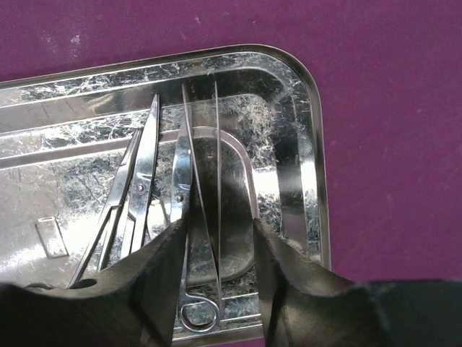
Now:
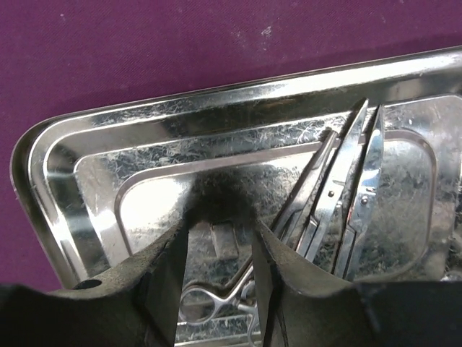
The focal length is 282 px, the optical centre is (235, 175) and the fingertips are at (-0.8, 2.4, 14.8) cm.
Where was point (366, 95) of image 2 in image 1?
[167, 93]
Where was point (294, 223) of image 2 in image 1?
[114, 218]
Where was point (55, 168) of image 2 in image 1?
out of view
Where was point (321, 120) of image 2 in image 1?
[128, 117]
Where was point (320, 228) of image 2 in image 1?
[137, 222]
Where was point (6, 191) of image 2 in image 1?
out of view
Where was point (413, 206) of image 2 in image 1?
[234, 203]
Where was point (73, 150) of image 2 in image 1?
out of view
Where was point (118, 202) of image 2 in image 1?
out of view
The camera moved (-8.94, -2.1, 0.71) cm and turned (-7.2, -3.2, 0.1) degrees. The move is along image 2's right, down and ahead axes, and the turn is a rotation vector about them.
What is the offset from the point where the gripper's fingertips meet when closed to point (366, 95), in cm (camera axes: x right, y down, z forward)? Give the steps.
In image 1: (167, 93)
Lens distortion: small
Without the rotation = (167, 93) rotated by (7.2, 3.2, -0.1) degrees = (181, 54)
Disparity in x = 181 - 366 = -185 px
Pixels from centre = 181 - 235 = -54 px
Depth = (focal length * move right - pixels from centre * move ahead) / disparity = (282 * (-8.94) - (-54) * 0.71) / (-185) = (-2521.08 - (-38.34)) / (-185) = -2482.74 / (-185) = 13.4 cm
Right of the camera = (x - centre x) * depth / focal length = (366 - 235) * 13.4 / 282 = 6.2 cm
Down from the camera = (y - centre y) * depth / focal length = (95 - 175) * 13.4 / 282 = -3.8 cm
Offset = (right, down, depth) - fingertips = (6.2, -3.8, 13.4) - (-0.8, 2.4, 14.8) = (7.0, -6.2, -1.4) cm
If I closed now, would that point be between the fingertips? no
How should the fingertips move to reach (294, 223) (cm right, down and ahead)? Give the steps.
In image 1: (114, 218)
Lens distortion: small
Without the rotation = (114, 218) rotated by (7.2, 3.2, -0.1) degrees = (133, 182)
Disparity in x = 133 - 294 = -161 px
Pixels from centre = 133 - 235 = -102 px
Depth = (focal length * move right - pixels from centre * move ahead) / disparity = (282 * (-8.94) - (-102) * 0.71) / (-161) = (-2521.08 - (-72.42)) / (-161) = -2448.66 / (-161) = 15.2 cm
Right of the camera = (x - centre x) * depth / focal length = (294 - 235) * 15.2 / 282 = 3.2 cm
Down from the camera = (y - centre y) * depth / focal length = (223 - 175) * 15.2 / 282 = 2.6 cm
Offset = (right, down, depth) - fingertips = (3.2, 2.6, 15.2) - (-0.8, 2.4, 14.8) = (4.0, 0.2, 0.4) cm
If I closed now, would that point be between the fingertips? maybe
